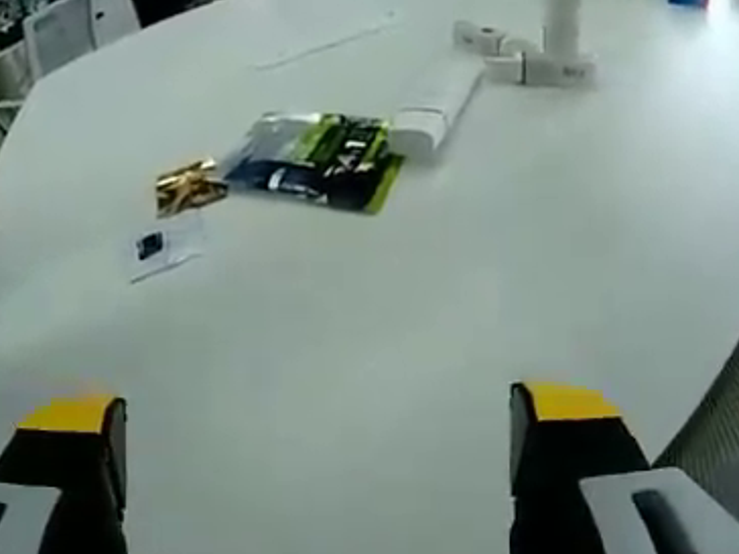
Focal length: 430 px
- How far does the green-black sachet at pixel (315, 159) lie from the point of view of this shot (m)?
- I'd say 0.35 meters.
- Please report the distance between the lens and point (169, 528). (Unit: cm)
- 17 centimeters or so.
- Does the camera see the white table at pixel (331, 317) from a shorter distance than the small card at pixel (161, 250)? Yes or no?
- Yes.
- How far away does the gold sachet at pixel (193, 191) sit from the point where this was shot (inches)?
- It's 13 inches away.
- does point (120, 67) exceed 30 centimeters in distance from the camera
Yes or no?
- Yes.
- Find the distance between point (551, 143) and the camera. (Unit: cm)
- Point (551, 143) sits about 33 centimeters away.
